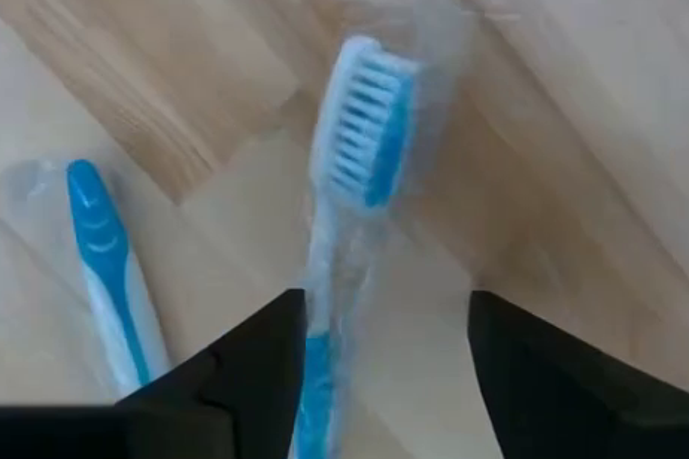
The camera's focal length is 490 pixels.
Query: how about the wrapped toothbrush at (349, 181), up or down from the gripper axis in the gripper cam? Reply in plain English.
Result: It's up.
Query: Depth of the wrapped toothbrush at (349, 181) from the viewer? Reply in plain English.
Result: It's roughly 0.100 meters from the lens.
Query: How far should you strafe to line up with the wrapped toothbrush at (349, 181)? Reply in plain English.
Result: 0.009 meters left or so.
